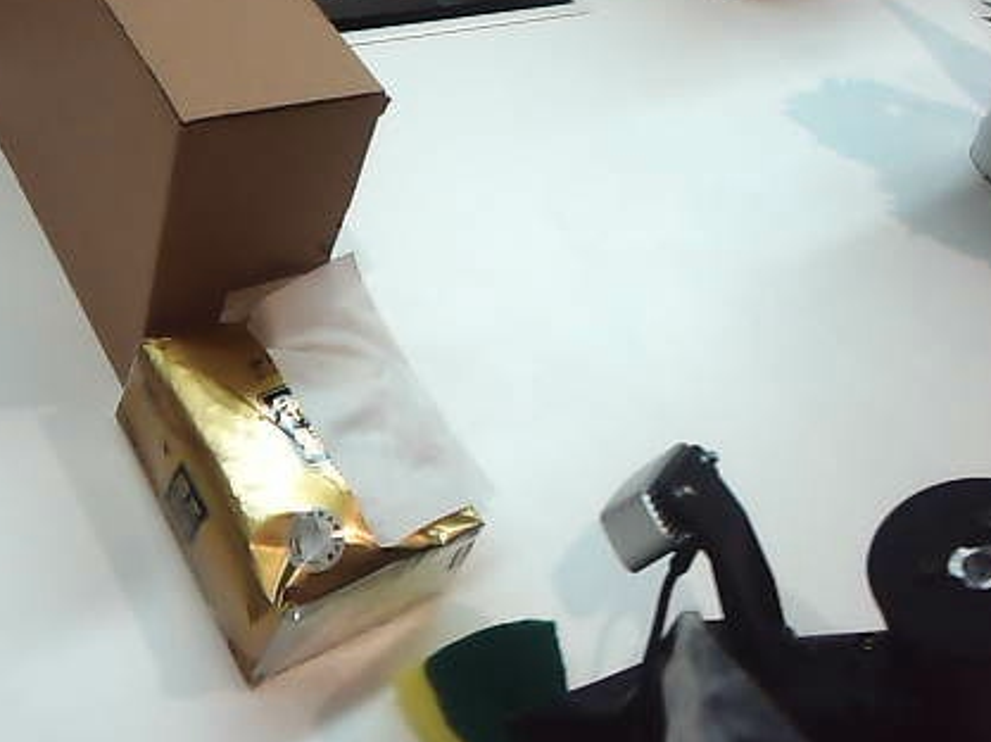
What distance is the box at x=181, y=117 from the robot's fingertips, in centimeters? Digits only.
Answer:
30.9
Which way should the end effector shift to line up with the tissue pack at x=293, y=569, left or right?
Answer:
left
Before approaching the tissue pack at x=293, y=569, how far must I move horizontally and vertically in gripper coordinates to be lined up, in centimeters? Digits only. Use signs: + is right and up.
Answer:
-3.3, -22.6
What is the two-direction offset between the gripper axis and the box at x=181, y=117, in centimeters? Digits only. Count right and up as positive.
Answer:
-7.2, -7.1
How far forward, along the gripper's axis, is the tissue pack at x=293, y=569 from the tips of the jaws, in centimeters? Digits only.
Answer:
22.7
